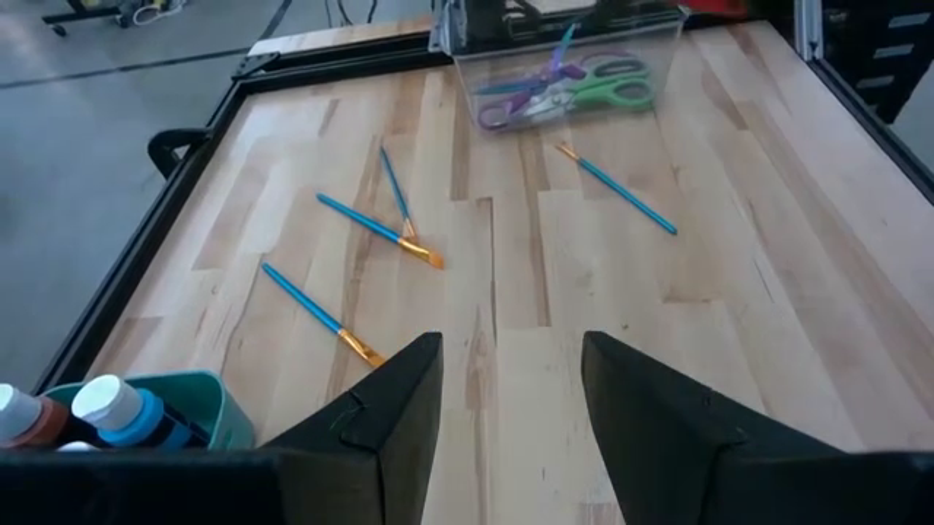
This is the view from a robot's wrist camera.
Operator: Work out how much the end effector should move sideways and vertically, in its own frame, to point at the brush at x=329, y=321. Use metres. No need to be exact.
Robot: left 0.13m, down 0.12m
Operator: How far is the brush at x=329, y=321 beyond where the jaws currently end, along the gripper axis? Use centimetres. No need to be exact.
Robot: 26cm
